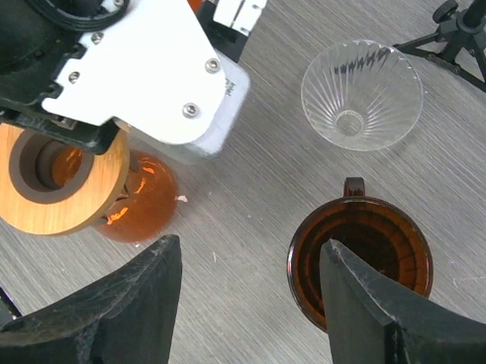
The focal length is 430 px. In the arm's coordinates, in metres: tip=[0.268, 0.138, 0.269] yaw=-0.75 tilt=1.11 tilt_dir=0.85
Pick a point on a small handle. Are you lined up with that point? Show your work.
Small handle: at (354, 184)
Going straight down, the gripper lands at: (273, 279)
Offset right in the picture ~ 0.068 m
Offset up in the picture ~ 0.070 m
Picture right, in the arm's axes = (cos(yaw), sin(yaw)) = (cos(-0.75), sin(-0.75)) = (0.732, -0.682)
Picture up, in the arm's axes = (-sin(yaw), cos(yaw)) = (0.682, 0.732)
Move = offset right * picture right + offset up * picture up = 0.068 * (0.732, -0.682) + 0.070 * (0.682, 0.732) = (0.098, 0.005) m
New position = tip + move = (0.268, 0.138) + (0.098, 0.005) = (0.366, 0.143) m
Length of the move = sqrt(0.098**2 + 0.005**2) = 0.098 m
Lined up (within 0.02 m)? 0.098 >= 0.02, so no
